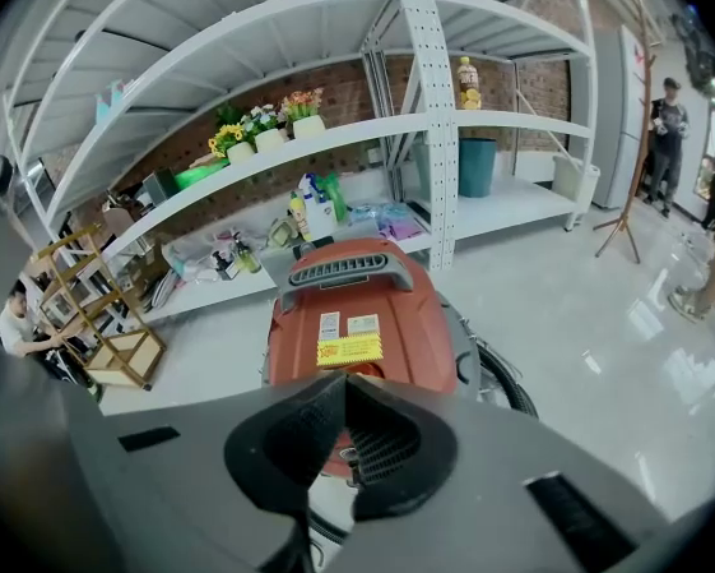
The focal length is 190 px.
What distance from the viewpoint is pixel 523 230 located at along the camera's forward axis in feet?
2.990

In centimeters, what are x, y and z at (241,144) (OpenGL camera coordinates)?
(-46.8, 57.7, -59.6)

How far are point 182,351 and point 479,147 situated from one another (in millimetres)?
1773

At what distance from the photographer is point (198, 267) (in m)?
0.820

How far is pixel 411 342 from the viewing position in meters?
0.170

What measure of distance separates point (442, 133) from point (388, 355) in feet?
2.123

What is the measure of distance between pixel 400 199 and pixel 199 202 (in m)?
1.359

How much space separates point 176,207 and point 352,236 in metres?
0.626

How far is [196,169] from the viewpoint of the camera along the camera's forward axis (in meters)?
0.497

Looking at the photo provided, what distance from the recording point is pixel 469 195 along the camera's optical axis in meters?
0.872

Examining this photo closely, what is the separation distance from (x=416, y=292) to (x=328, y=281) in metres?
0.094

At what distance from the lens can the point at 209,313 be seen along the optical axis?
37.16 inches

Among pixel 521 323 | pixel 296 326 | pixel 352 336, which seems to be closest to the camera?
pixel 352 336

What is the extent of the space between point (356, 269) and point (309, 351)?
9.1 centimetres

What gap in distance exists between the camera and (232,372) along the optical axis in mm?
673

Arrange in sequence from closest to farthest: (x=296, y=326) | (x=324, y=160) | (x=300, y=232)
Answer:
(x=296, y=326) < (x=300, y=232) < (x=324, y=160)

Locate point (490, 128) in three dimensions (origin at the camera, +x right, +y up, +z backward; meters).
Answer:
(0.920, 1.063, -0.940)

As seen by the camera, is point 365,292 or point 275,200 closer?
point 365,292

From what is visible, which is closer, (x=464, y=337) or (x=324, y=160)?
(x=464, y=337)

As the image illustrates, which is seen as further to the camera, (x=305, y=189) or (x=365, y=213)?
(x=365, y=213)

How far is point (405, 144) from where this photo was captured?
2.619ft

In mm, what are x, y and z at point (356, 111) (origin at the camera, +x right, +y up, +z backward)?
(4, 973, -847)

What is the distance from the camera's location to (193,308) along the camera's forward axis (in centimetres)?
76.5
